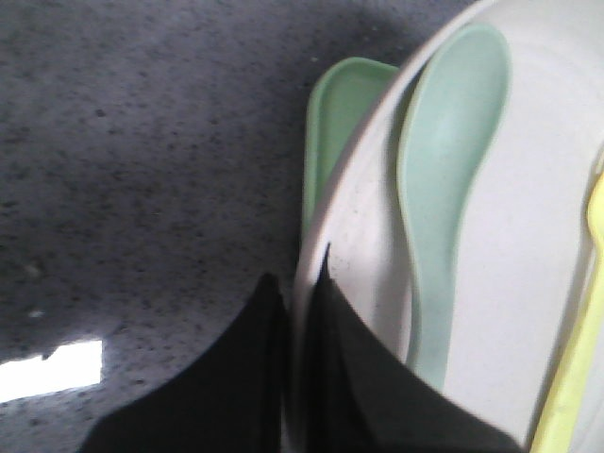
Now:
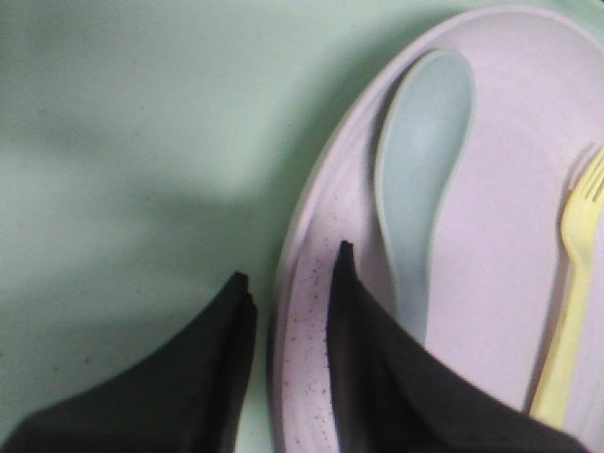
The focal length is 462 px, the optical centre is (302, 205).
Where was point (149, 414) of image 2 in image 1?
on the gripper
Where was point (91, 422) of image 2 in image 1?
on the gripper
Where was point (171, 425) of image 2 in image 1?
on the gripper
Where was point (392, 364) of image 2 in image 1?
on the gripper
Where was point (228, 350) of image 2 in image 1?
on the gripper
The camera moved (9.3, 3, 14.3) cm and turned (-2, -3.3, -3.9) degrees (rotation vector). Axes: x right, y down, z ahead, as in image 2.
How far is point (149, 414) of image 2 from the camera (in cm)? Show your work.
In image 1: it moves with the camera, so can't triangulate
Depth ≈ 6.2 cm
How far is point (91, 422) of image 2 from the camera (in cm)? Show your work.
In image 1: it moves with the camera, so can't triangulate
Depth ≈ 6.0 cm
